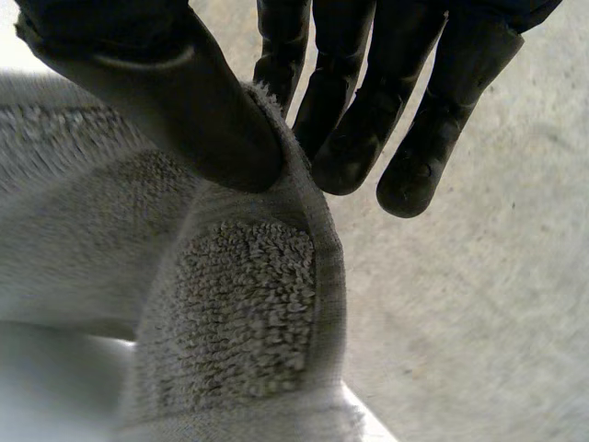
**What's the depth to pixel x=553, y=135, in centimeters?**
57.8

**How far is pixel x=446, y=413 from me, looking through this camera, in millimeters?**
632

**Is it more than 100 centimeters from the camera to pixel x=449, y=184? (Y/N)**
N

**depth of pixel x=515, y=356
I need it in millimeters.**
593

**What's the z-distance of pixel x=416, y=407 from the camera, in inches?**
25.7

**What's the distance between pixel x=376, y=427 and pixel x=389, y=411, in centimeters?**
3.9

